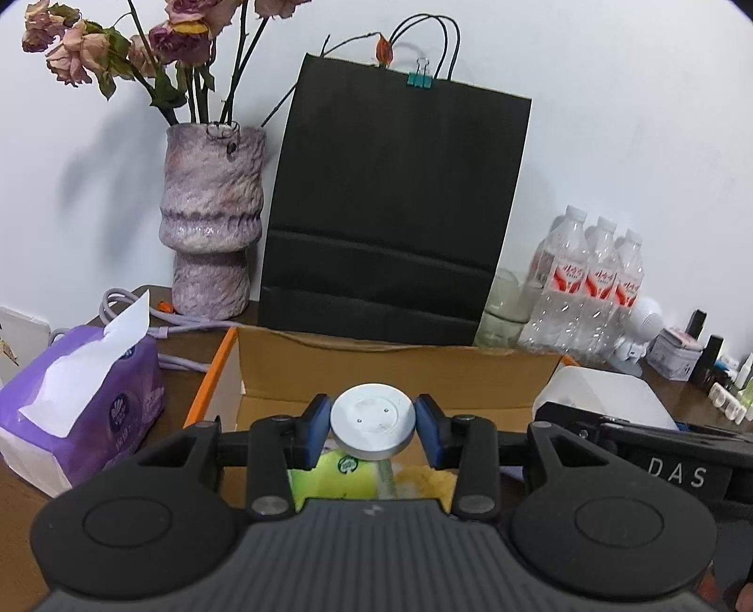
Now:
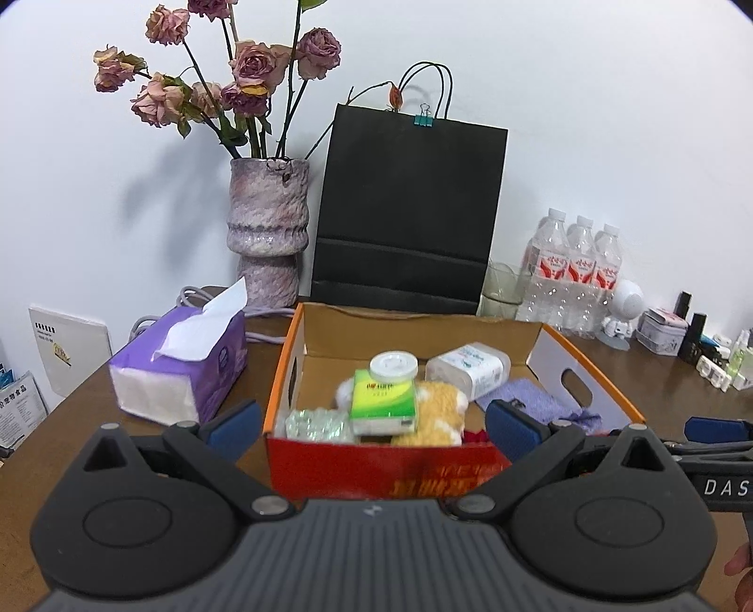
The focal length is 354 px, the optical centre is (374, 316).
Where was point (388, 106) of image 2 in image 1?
[374, 61]
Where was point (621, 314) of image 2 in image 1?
[638, 336]
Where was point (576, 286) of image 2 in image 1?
[592, 302]
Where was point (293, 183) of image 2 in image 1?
[241, 156]
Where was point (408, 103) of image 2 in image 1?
[399, 62]
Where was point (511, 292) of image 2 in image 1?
[514, 305]
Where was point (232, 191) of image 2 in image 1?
[166, 167]
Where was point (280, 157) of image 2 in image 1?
[226, 121]
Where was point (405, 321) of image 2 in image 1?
[382, 354]
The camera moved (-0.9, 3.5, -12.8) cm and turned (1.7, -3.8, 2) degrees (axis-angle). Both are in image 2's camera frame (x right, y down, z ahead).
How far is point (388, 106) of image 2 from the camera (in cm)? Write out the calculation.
In image 1: (374, 61)
Lens distortion: too large to triangulate
Depth by eye ≈ 48.8 cm
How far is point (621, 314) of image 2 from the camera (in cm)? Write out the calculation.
In image 1: (638, 336)
Lens distortion: too large to triangulate
Depth by eye ≈ 56.8 cm
